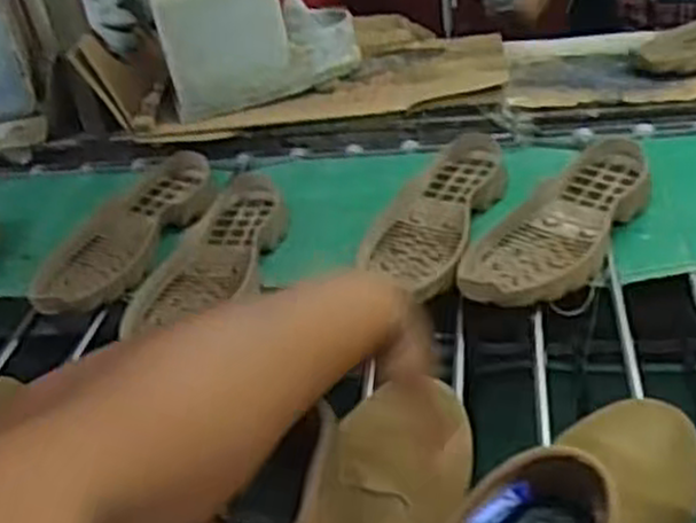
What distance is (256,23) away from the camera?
109.5 centimetres

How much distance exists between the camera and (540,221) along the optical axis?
88.3 cm

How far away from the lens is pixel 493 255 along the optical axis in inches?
33.66

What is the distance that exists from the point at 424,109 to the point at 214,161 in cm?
26.7

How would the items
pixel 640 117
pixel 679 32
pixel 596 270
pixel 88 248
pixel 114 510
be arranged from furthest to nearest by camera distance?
pixel 679 32, pixel 640 117, pixel 88 248, pixel 596 270, pixel 114 510

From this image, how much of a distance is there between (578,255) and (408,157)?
297 millimetres

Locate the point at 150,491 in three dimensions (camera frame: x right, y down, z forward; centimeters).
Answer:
(-6.0, 7.0, 27.6)

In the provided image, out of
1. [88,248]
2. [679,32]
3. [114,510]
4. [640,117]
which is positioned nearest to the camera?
[114,510]

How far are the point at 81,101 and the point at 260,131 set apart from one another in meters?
0.231

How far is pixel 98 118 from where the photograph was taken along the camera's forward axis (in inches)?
44.94

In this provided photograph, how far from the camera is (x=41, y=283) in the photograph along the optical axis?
2.929 ft

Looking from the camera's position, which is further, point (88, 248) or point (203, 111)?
point (203, 111)

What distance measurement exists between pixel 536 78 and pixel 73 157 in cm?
61.4

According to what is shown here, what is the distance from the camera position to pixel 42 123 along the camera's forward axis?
1.223m

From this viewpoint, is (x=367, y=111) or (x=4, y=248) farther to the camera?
(x=367, y=111)

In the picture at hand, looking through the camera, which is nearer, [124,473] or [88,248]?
[124,473]

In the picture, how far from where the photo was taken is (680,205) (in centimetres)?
90.1

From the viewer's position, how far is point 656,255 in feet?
2.734

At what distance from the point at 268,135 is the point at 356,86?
0.429 feet

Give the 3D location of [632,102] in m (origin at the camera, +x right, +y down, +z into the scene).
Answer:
(0.339, -0.189, 1.066)

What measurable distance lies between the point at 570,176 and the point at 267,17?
42.4cm

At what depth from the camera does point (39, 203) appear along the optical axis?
1.043m

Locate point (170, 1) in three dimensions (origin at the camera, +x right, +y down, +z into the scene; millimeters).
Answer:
(-208, -304, 1051)
